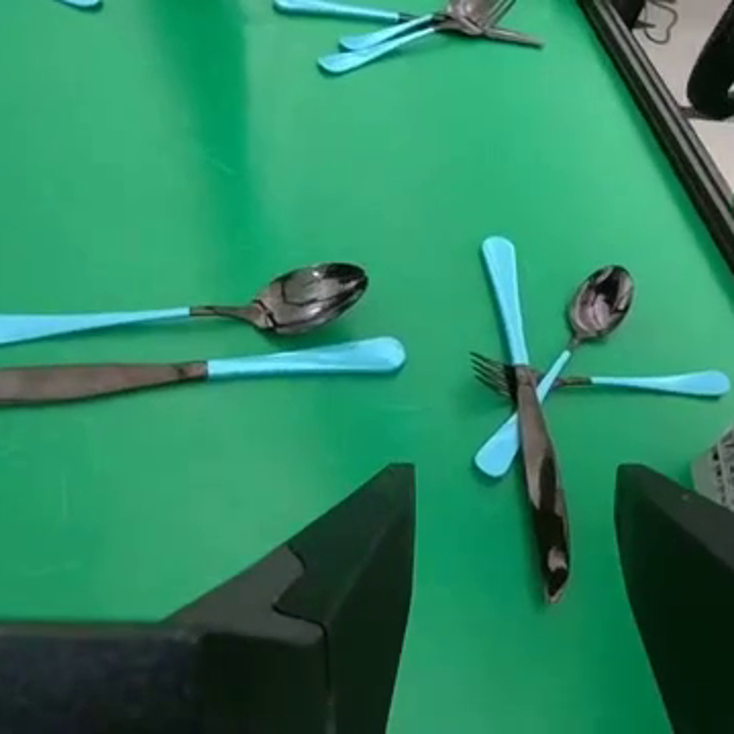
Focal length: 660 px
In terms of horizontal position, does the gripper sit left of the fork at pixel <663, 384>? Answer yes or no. yes
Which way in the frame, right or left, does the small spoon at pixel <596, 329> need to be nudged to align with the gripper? left
